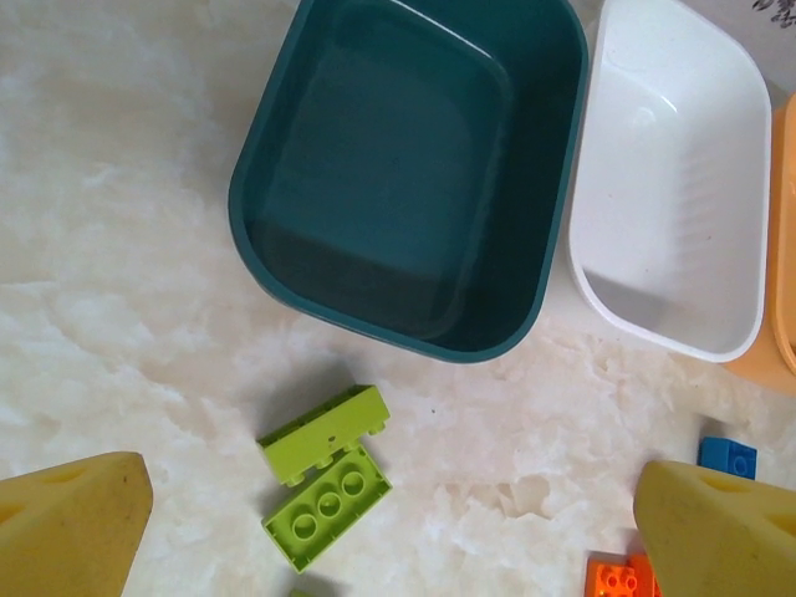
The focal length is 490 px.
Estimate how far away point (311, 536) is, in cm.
24.8
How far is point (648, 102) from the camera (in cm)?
39.8
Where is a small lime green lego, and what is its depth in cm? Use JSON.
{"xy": [307, 442], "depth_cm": 23.7}
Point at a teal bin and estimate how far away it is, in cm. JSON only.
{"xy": [402, 174], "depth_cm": 31.0}
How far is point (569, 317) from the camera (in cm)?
32.2
